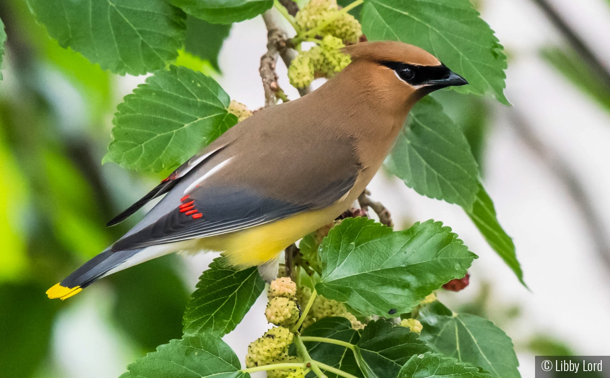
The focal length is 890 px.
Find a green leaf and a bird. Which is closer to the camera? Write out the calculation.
Green leaf: at (389, 264), depth ≈ 25.8 cm
Bird: at (278, 169), depth ≈ 29.4 cm
Depths: 25.8 < 29.4
Closer: green leaf
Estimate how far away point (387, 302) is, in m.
0.25
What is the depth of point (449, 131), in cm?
32.4
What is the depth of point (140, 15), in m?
0.29
